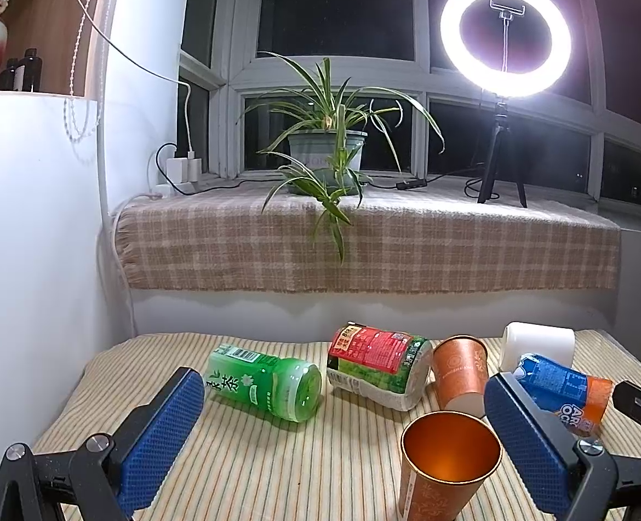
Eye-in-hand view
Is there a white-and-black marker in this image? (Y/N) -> N.
Where in the image do you see a green bottle, and how far from the camera (in centimetres)? -> [265, 382], 31 centimetres
Between the spot at pixel [186, 471] and the spot at pixel [324, 475], what's the distance (centimetres)? Round it. Number only. -> 13
Point to a red-and-green bottle. -> [378, 365]
